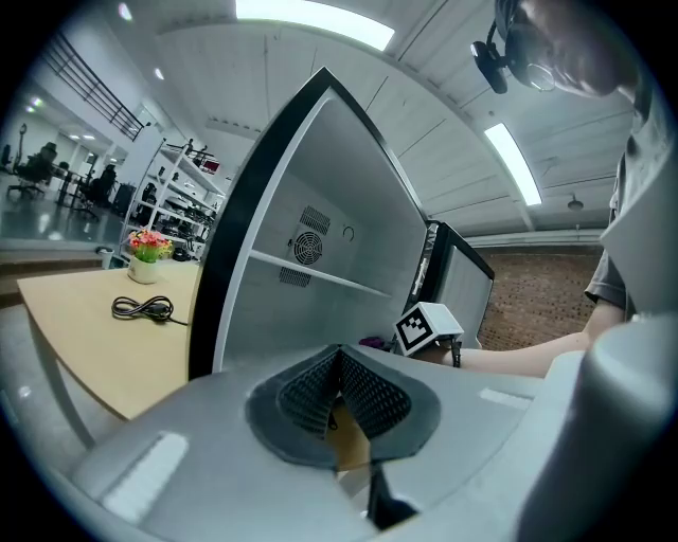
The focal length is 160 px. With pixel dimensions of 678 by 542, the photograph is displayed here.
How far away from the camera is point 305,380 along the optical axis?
2.84 inches

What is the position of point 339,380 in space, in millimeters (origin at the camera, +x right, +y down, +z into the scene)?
(1, 79, 99)

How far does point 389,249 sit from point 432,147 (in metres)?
2.126

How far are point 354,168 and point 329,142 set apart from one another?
66 millimetres

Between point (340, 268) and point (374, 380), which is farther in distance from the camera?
point (340, 268)

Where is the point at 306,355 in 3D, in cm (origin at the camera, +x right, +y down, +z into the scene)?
(-2.0, 5.3, 9.0)

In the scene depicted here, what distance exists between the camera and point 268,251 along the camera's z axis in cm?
32.9

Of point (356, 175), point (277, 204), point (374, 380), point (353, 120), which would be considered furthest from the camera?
point (277, 204)

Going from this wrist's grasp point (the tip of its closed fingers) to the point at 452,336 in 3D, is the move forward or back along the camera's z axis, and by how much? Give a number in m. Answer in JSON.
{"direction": "forward", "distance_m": 0.085}

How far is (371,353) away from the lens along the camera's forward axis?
0.092 metres

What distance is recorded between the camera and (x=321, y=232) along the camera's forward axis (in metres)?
0.413

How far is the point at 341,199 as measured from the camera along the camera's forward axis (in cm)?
37.8

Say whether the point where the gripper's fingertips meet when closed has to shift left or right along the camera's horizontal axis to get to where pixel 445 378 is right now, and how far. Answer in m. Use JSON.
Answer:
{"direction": "right", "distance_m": 0.042}

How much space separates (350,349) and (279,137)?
6.82 inches

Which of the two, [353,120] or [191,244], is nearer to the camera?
[353,120]

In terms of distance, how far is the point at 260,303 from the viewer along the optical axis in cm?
33.8

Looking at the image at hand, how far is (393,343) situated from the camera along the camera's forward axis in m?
0.367

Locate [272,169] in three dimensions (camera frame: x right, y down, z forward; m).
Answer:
(-0.053, -0.081, 0.112)

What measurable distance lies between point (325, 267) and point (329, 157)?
10.85 inches

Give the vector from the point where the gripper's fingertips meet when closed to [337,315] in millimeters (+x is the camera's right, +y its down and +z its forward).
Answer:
(-12, 97, 388)

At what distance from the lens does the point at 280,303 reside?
1.233 ft

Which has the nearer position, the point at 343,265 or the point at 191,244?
the point at 343,265

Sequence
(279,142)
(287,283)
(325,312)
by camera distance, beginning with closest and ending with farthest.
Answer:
1. (279,142)
2. (287,283)
3. (325,312)

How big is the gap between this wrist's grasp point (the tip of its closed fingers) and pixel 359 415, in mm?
49

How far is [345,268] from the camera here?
1.633ft

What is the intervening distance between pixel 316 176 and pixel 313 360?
33.1 cm

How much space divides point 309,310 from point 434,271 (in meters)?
0.348
